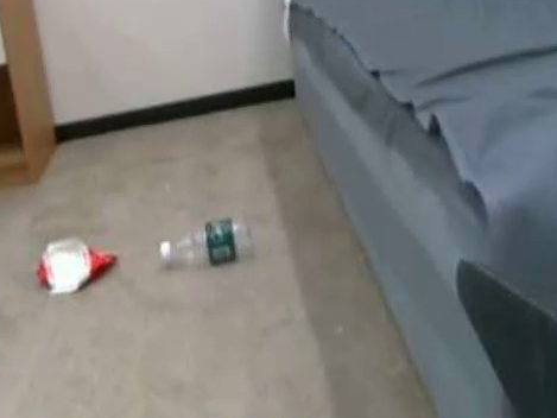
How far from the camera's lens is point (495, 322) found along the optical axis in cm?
12.2

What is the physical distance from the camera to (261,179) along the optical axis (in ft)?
4.867

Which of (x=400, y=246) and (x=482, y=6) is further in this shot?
(x=482, y=6)

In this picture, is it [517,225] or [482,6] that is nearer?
[517,225]

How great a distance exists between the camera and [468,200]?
1.731ft

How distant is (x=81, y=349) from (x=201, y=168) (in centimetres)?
69.4

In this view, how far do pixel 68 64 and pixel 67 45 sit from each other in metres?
0.047

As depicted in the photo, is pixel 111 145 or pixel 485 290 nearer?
pixel 485 290

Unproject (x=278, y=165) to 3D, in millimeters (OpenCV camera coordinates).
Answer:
(-6, -84, 1545)

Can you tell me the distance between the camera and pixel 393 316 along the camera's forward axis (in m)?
0.902

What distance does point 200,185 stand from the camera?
148.4 cm

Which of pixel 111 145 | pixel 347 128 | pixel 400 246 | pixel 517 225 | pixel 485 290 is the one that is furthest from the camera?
pixel 111 145

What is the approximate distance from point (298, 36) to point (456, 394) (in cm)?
90.5

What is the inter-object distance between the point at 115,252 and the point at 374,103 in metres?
0.662

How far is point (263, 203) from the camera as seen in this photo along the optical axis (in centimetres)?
136.4

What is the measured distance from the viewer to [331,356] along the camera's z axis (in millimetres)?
897

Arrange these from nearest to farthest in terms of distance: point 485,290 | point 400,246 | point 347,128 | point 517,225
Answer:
1. point 485,290
2. point 517,225
3. point 400,246
4. point 347,128

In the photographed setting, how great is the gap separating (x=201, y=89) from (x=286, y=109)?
0.293 metres

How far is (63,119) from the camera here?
1.917 metres

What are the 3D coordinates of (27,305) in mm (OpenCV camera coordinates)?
(-493, 143, 1092)

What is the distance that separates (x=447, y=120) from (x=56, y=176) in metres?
1.348

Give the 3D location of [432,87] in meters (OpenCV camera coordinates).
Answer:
(0.172, -0.104, 0.712)

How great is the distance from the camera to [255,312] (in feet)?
3.304
